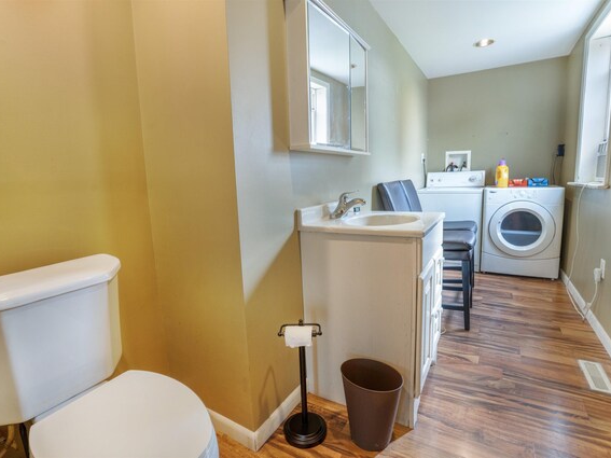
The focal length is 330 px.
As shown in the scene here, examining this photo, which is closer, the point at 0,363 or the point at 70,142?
the point at 0,363

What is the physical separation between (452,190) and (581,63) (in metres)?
1.46

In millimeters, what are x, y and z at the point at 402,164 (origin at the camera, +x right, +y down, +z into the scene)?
(909, -608, 3162)

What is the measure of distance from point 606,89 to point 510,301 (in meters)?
1.82

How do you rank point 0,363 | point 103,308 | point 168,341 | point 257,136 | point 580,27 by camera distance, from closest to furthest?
point 0,363, point 103,308, point 257,136, point 168,341, point 580,27

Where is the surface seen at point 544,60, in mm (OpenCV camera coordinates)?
(2524, -1777, 3582)

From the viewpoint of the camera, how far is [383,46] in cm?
249

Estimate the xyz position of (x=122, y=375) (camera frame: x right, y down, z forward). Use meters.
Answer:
(-0.58, 0.46, 1.04)

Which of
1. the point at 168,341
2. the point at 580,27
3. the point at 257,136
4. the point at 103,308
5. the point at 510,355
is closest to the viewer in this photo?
the point at 103,308

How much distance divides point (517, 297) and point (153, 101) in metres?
3.03

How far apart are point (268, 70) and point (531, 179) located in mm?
3451

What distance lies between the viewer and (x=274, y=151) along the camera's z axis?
1368 mm

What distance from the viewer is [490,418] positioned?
1.47 m

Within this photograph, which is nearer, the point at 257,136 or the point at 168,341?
the point at 257,136

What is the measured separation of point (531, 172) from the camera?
3783 millimetres

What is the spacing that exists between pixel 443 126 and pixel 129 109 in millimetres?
3759

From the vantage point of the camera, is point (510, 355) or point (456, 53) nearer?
point (510, 355)

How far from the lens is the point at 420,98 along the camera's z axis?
12.4 feet

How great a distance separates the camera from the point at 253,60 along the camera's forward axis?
49.1 inches

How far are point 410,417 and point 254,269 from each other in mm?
920

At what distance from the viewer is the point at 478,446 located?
52.1 inches

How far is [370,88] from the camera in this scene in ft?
7.29

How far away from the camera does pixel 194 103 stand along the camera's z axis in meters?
1.23
